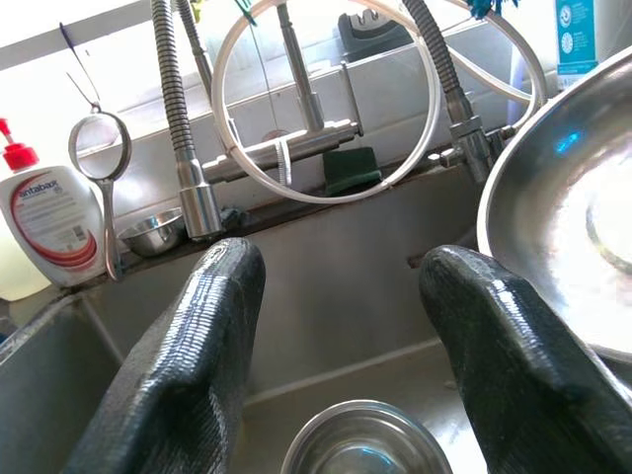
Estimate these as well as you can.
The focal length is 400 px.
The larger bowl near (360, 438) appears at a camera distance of 38.0 centimetres.
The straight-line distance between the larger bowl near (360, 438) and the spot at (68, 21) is 53.8 centimetres.
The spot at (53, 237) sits 43.2 centimetres from the camera.
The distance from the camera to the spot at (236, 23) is 39.9 centimetres.
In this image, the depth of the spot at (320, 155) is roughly 47.0 centimetres.
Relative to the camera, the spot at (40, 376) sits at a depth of 36.7 centimetres.
